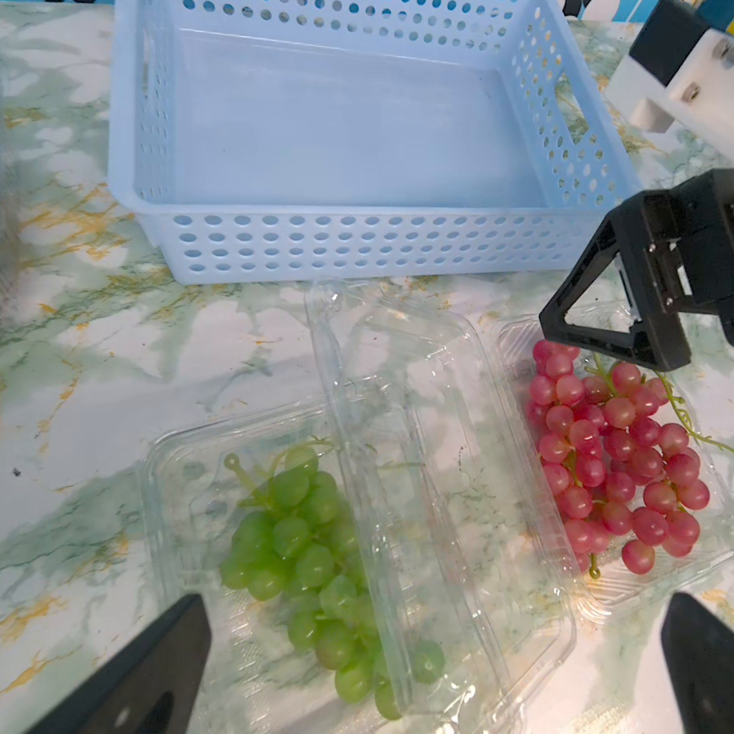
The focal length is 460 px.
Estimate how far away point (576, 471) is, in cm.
30.2
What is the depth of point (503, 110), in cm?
46.4
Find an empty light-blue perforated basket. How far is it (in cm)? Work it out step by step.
Location: (372, 254)
Opposite edges: (110, 125), (612, 125)
Size in pixels = 612 - 110 = 502 px
Physical size: about 34.2 cm
Distance from the camera = focal length * physical size / size in pixels = 460 * 34.2 / 502 = 31.3 cm
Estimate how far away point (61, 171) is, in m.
0.31
